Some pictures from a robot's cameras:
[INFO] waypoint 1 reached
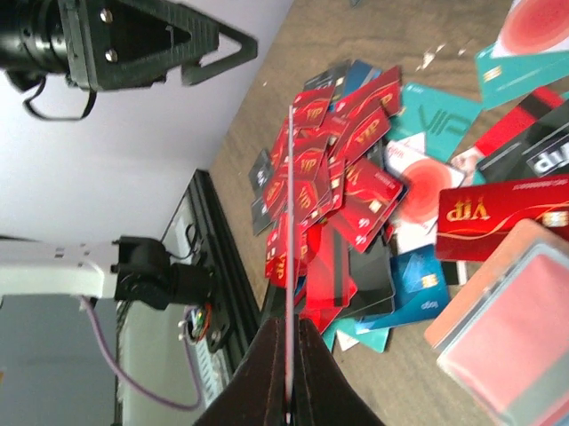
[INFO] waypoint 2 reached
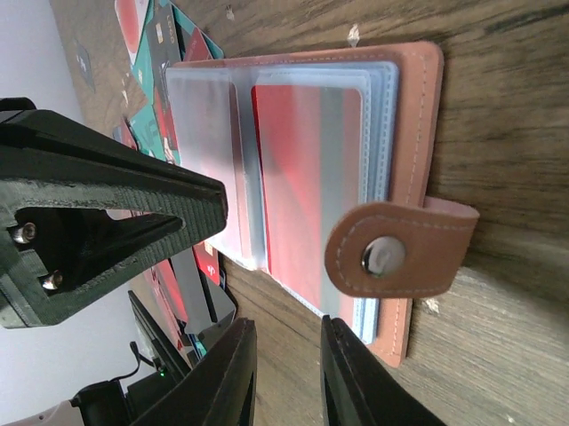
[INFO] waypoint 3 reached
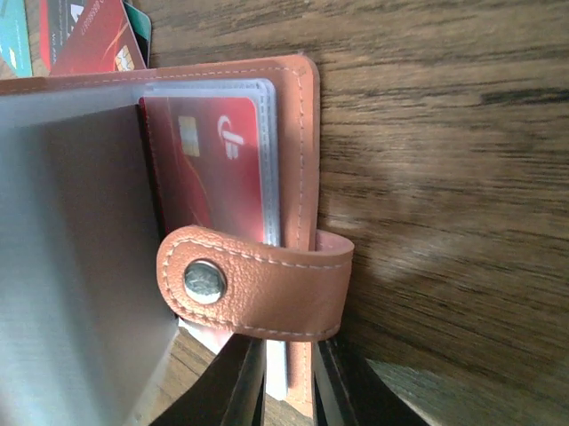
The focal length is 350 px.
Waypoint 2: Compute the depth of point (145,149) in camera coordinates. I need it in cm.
around 32.6cm

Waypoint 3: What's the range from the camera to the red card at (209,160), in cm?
around 9.0cm

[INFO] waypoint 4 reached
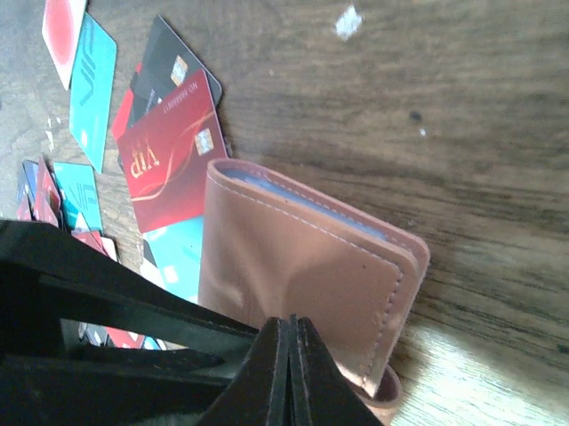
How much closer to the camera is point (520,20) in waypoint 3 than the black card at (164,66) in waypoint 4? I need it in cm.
10.0cm

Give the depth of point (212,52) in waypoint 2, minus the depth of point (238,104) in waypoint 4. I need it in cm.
4.9cm

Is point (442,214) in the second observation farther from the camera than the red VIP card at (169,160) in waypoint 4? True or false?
false

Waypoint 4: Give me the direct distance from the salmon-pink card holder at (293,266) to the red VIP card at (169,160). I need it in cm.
around 9.3cm

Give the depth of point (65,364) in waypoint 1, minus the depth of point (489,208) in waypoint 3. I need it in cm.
284.9cm

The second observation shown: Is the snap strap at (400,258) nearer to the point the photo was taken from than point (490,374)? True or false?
true

